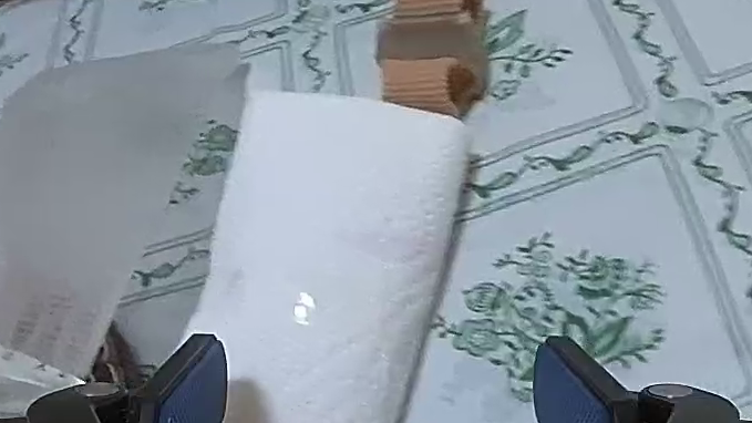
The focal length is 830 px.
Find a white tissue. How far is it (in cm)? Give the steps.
Position in the image: (336, 220)
Opposite edges: (202, 292), (420, 347)
Size in pixels = √((420 - 202)² + (347 - 292)²) = 225 px
True size ≈ 5.4 cm
Distance from the camera = focal length · true size / size in pixels = 830 · 5.4 / 225 = 19.9 cm
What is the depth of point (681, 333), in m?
0.174
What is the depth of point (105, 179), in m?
0.222
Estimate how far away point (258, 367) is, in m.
0.180
